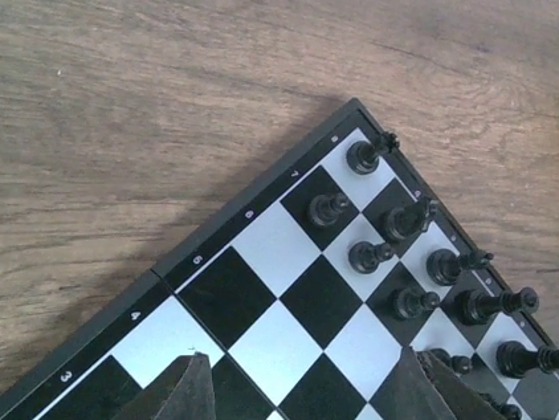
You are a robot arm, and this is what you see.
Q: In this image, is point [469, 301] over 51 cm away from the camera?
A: No.
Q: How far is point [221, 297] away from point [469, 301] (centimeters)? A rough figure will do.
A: Approx. 13 cm.
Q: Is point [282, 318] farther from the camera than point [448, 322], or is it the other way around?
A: Point [448, 322].
